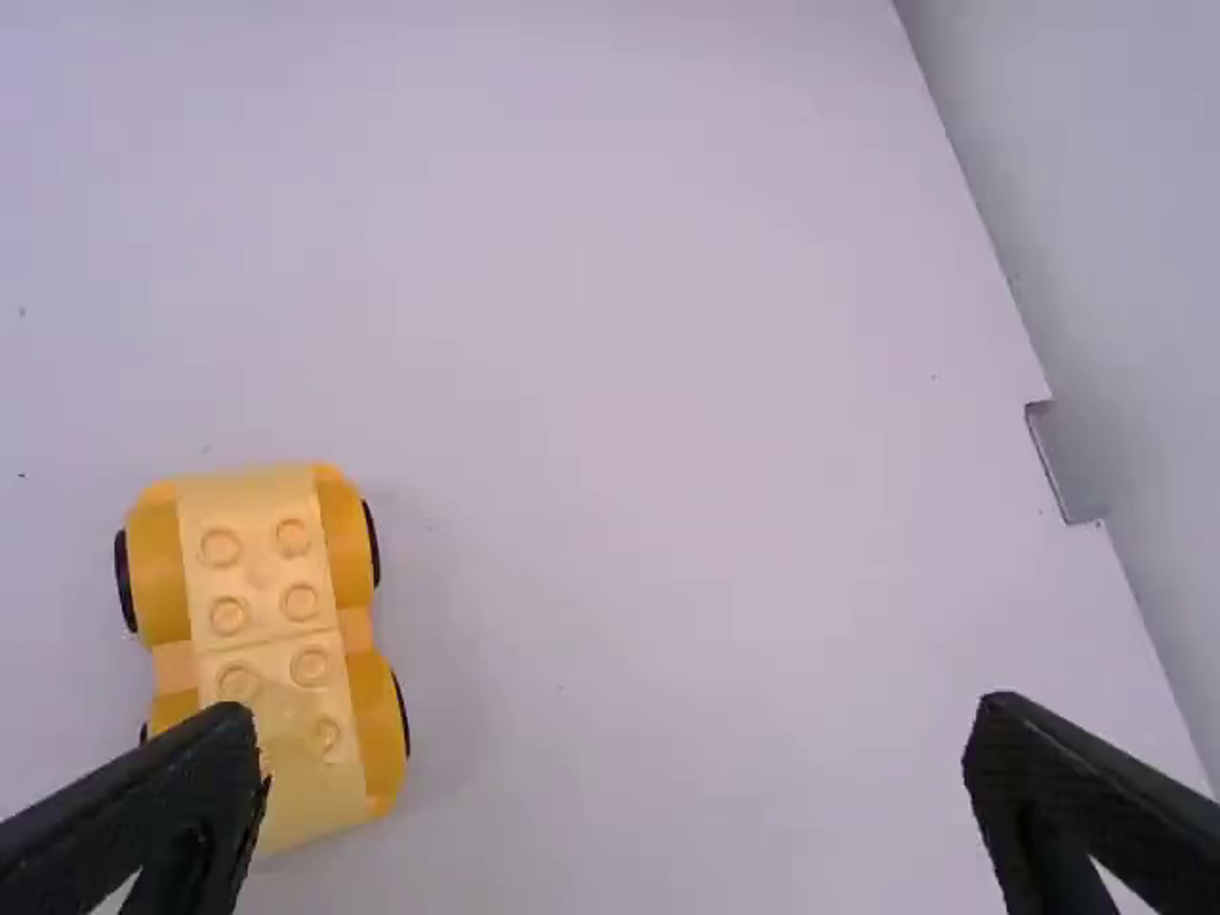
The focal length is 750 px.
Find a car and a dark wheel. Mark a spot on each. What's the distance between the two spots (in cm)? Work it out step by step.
Car: at (248, 572), depth ≈ 17.5 cm
Dark wheel: at (121, 538), depth ≈ 18.0 cm
Offset in the image plane ≈ 3.5 cm
Depth offset = 18.0 - 17.5 = 0.5 cm
Distance = sqrt(offset in the image plane^2 + depth offset^2) = sqrt(3.5^2 + 0.5^2) = 3.5 cm
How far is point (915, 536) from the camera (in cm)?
32.3
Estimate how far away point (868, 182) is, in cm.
38.4
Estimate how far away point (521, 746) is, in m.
0.23
